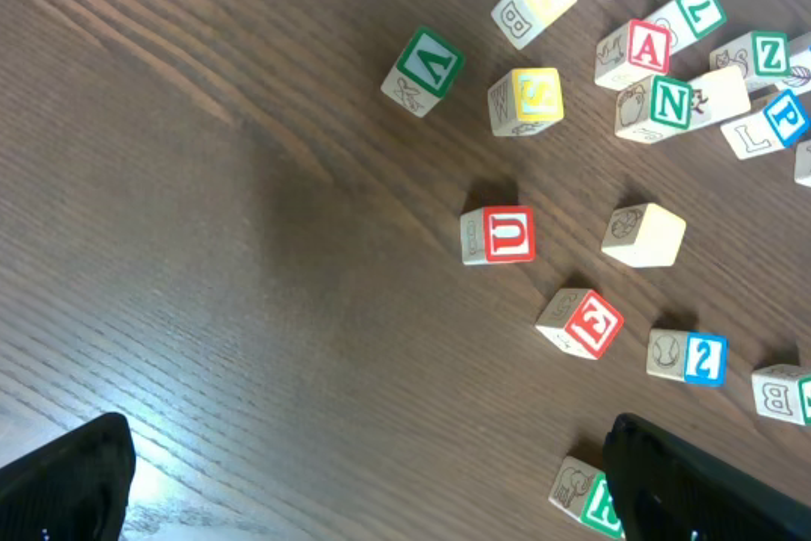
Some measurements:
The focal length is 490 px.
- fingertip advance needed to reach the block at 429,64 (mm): 213
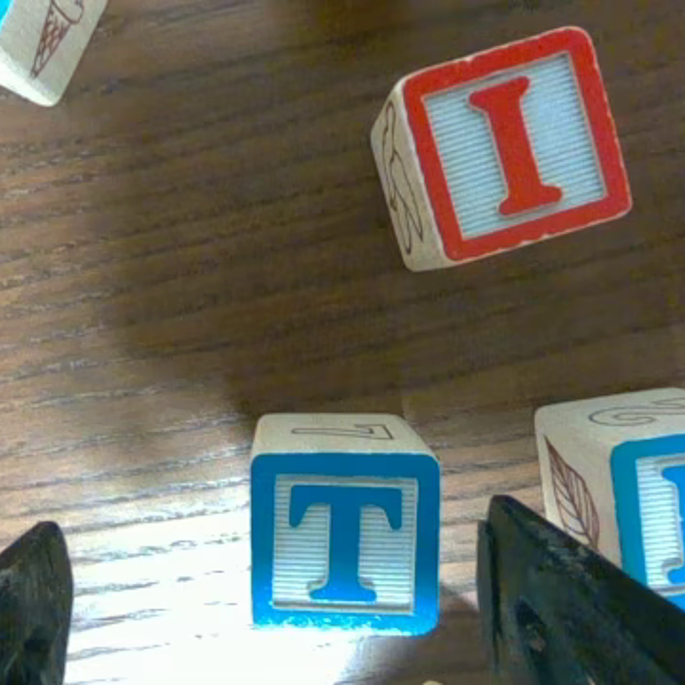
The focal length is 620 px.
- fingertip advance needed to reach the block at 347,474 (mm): 7
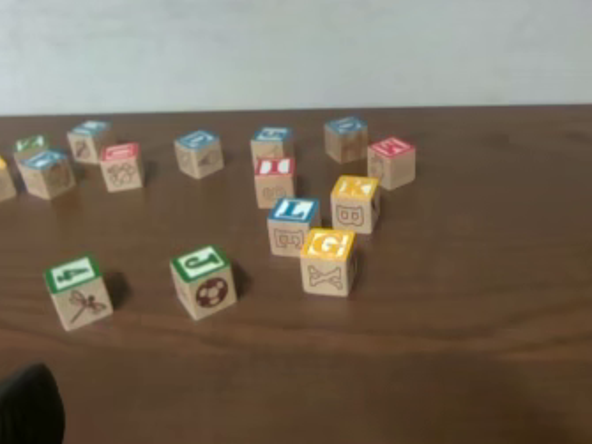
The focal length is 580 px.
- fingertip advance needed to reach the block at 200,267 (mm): 226
